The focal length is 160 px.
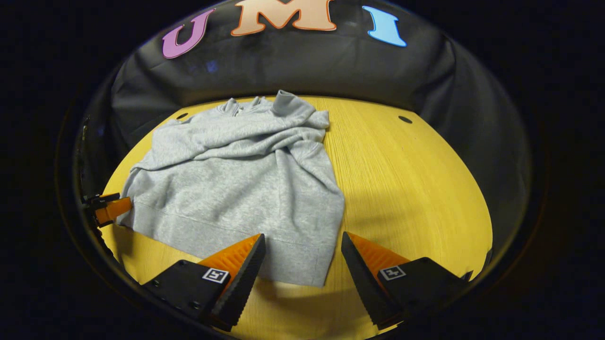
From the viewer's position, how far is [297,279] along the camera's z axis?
0.116 m

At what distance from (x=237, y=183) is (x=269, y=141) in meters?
0.092

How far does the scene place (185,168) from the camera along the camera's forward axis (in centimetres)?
20.5

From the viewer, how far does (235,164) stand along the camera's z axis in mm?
230

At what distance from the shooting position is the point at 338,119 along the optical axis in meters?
0.376

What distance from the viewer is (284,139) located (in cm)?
24.4

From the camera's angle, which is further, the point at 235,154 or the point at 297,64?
the point at 297,64

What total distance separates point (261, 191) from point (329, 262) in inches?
5.23

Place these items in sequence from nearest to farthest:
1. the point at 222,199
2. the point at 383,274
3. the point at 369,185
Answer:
1. the point at 383,274
2. the point at 222,199
3. the point at 369,185

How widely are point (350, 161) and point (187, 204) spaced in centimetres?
26.9

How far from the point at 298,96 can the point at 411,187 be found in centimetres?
52.0

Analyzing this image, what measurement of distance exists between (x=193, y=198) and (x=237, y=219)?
0.080 m

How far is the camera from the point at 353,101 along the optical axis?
1.674 feet

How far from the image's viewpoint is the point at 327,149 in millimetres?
278

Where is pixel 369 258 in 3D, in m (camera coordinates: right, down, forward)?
(0.050, 0.073, 0.089)

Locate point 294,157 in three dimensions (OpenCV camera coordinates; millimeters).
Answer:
(-14, -30, 240)

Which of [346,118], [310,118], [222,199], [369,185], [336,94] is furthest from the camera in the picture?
[336,94]

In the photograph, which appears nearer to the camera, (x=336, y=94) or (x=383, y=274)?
(x=383, y=274)

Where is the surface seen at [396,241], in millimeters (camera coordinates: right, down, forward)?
(120, 99, 150)

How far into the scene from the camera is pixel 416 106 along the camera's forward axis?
1.638 feet

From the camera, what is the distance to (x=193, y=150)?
8.76 inches

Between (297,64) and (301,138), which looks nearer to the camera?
(301,138)

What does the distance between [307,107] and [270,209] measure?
20.8 cm
